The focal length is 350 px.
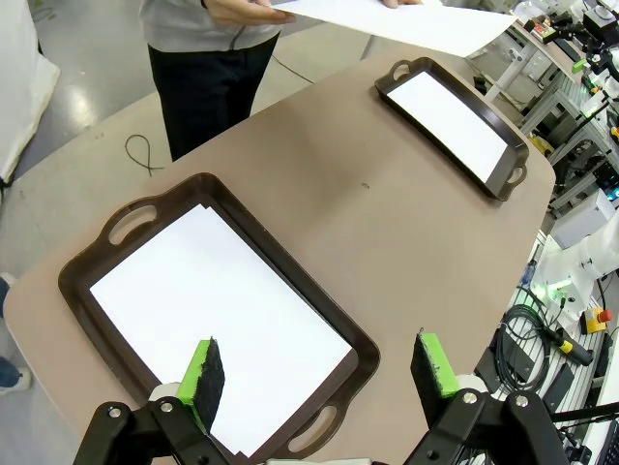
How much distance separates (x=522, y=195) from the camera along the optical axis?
740 mm

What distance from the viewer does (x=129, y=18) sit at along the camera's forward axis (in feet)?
6.476

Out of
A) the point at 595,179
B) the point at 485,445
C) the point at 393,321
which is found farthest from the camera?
the point at 595,179

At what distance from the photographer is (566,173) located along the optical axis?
1.993m

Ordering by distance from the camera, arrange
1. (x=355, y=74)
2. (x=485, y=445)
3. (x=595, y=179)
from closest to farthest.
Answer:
(x=485, y=445) < (x=355, y=74) < (x=595, y=179)

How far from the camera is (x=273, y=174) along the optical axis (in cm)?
57.9

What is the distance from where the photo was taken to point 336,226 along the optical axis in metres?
0.567

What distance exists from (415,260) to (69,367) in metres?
0.566

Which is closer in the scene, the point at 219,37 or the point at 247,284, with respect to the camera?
the point at 247,284

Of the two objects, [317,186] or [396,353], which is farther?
[317,186]

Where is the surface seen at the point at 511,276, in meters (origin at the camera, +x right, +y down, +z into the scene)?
(0.415, 0.087, 0.623)

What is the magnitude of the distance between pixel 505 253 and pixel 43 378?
33.23 inches

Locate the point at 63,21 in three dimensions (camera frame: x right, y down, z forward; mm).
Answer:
(-1888, -1637, 1847)

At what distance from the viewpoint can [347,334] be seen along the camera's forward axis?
0.479 meters

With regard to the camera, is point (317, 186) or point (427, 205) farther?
point (427, 205)

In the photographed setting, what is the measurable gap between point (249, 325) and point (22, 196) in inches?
62.39

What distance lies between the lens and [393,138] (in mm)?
692

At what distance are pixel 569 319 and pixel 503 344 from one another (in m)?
0.300

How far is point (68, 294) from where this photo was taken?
393 mm

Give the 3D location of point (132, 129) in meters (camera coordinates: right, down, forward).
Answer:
(-0.914, -0.543, 1.607)

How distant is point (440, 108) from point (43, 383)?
3.153ft

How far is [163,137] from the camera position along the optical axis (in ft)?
5.360

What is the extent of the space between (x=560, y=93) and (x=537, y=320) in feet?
5.290
